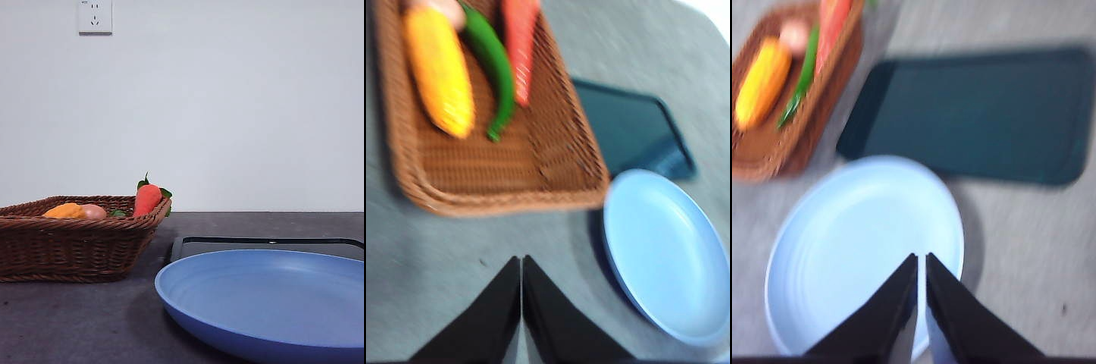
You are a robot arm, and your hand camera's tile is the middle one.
The arm's lateral step to align the jaws with the blue plate at 668,254 is 17.8 cm right.
The arm's lateral step to align the jaws with the brown wicker basket at 501,171 is 2.1 cm left.
The arm's lateral step to align the jaws with the flat black tray at 630,128 is 15.9 cm right.
The arm's lateral step to align the jaws with the red carrot at 520,46 is 0.3 cm left.
